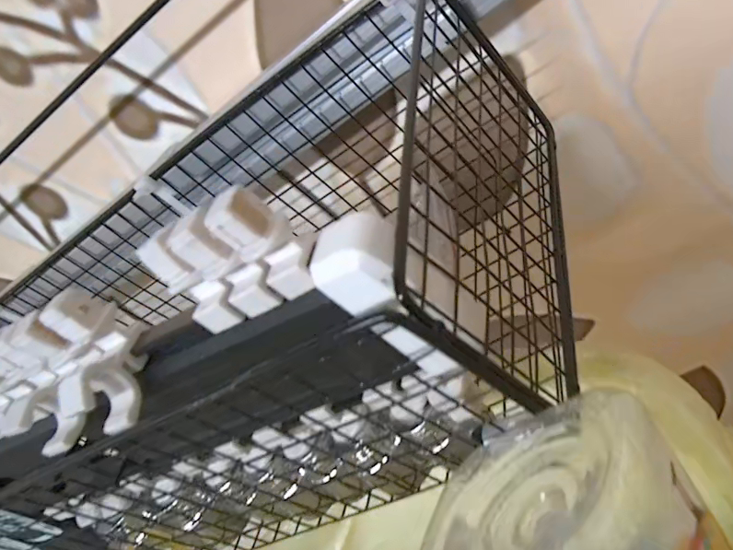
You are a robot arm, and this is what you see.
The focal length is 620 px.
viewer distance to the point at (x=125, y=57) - 351 millimetres
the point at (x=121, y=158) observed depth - 393 millimetres
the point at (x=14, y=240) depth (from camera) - 460 millimetres
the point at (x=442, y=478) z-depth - 221 millimetres
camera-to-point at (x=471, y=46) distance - 255 millimetres
